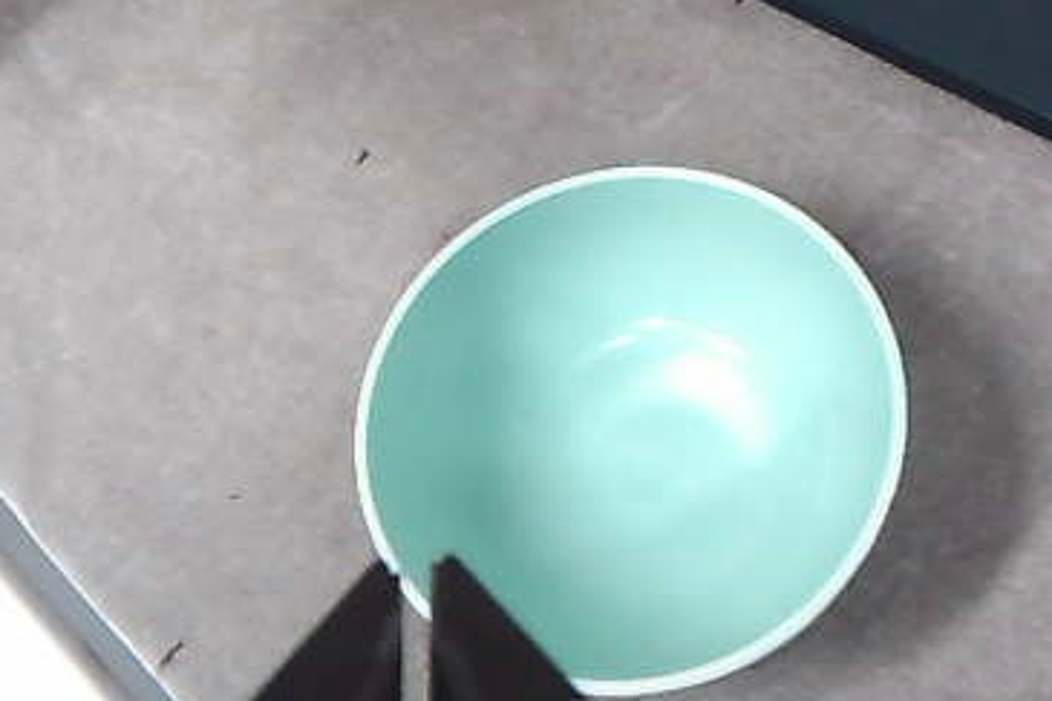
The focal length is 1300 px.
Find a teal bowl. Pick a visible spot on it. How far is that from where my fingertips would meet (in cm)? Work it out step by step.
Where the fingertips would meet: pixel (419, 602), depth: about 12.3 cm
Teal bowl: pixel (632, 393), depth: about 33.7 cm
Forward = object depth - fingertip depth = 33.7 - 12.3 = 21.4 cm
Right of the fingertips: about 5.7 cm
Down from the fingertips: about -0.3 cm
Straight-line distance = sqrt(forward^2 + right^2 + down^2) = sqrt(21.4^2 + 5.7^2 + (-0.3)^2) = 22.1 cm
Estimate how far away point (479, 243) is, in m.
0.307
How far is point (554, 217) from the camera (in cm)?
31.1
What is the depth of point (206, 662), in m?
0.351
